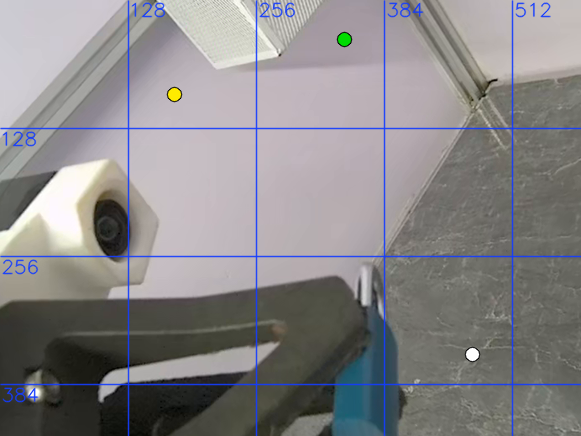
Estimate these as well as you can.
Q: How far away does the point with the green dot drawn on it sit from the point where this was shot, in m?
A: I'd estimate 0.748m.
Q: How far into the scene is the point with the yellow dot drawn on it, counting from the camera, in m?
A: Estimated at 0.647m.
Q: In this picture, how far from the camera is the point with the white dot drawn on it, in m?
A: 0.517m from the camera.
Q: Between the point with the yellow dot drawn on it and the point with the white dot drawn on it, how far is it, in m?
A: Straight line: 0.409m.
